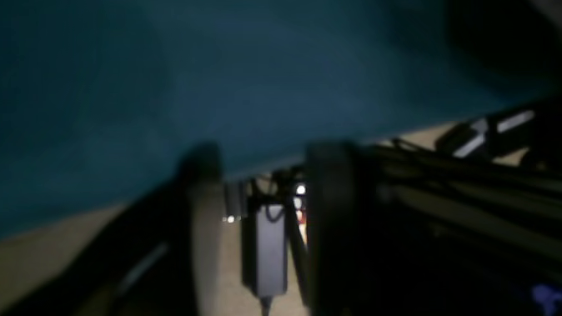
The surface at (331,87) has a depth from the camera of 17.9 centimeters.
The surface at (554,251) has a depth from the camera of 29.5 centimeters.
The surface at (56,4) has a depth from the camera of 15.3 centimeters.
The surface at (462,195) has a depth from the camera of 37.4 centimeters.
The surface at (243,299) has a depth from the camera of 98.0 centimeters.
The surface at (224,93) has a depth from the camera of 16.9 centimeters.
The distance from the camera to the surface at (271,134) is 17.5 centimeters.
